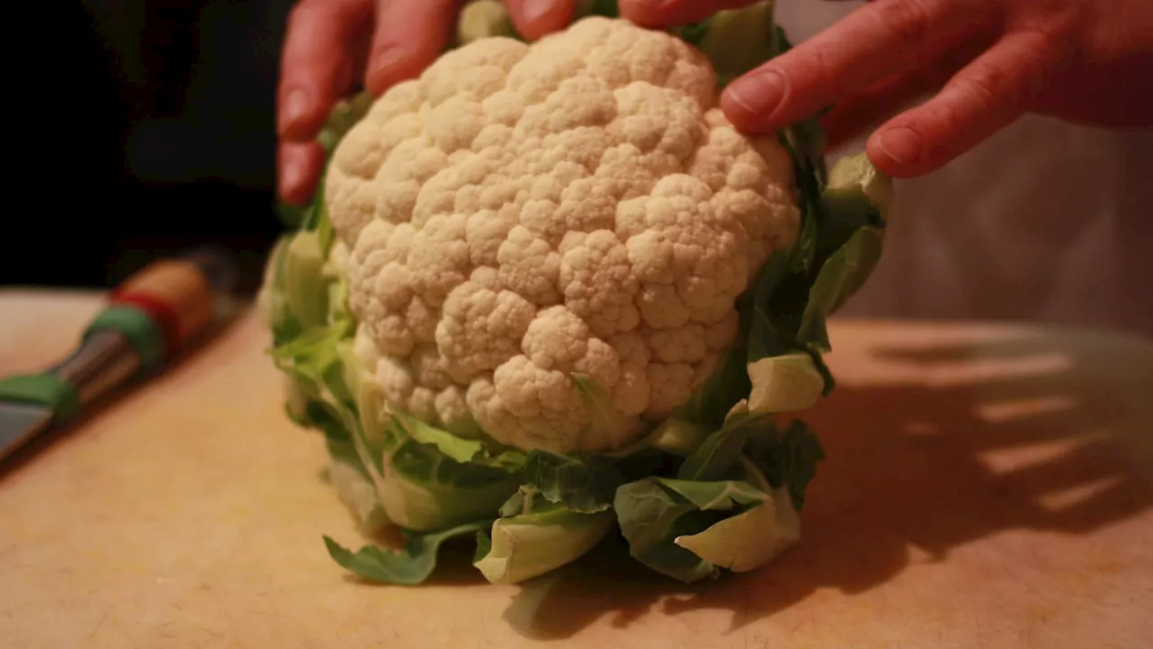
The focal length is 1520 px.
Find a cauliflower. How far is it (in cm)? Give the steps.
Position in the image: (554, 231)
Opposite edges: (357, 315), (775, 141)
Size in the image = √((775 − 357)² + (315 − 141)²) = 453 px
Real size ≈ 14.5 cm
Distance = focal length × real size ÷ size in the image = 1520 × 14.5 ÷ 453 = 48.7 cm
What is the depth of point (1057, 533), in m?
0.506
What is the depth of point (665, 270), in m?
0.475
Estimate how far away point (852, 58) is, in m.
0.490
